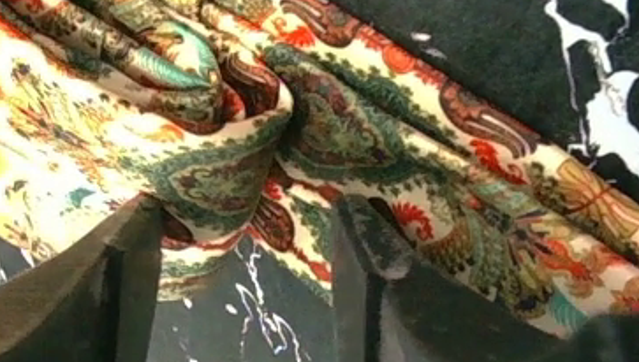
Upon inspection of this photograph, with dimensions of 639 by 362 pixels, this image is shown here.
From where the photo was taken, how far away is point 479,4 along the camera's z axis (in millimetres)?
115

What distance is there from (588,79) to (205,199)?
67mm

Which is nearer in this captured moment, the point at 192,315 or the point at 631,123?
the point at 631,123

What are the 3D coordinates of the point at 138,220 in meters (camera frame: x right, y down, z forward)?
(-0.031, 0.007, 0.130)

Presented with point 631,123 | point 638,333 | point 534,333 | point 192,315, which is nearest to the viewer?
point 638,333

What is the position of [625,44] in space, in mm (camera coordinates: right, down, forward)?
(41, -19, 104)

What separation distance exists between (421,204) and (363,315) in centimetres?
2.9

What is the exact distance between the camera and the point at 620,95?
0.355 feet

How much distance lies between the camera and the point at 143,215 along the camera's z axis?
0.13 metres

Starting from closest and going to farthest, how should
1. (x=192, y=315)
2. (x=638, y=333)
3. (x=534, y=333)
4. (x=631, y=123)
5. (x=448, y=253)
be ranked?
(x=638, y=333)
(x=534, y=333)
(x=631, y=123)
(x=448, y=253)
(x=192, y=315)

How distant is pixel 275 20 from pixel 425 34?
0.03m

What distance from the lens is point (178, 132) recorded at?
0.411 ft

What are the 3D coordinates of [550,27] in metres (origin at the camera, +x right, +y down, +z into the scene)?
(0.033, -0.022, 0.110)

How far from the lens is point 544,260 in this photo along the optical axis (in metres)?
0.12

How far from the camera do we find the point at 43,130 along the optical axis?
13.4cm

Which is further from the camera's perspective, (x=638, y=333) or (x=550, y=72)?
(x=550, y=72)

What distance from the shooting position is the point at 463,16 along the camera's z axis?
0.12m

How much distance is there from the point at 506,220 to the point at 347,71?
37 millimetres

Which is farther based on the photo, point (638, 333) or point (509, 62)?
point (509, 62)

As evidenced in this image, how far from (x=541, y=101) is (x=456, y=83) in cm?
1.4

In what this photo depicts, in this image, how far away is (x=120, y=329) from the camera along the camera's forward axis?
120mm

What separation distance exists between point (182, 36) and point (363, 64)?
0.04 metres

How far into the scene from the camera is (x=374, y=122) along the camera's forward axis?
0.13 metres
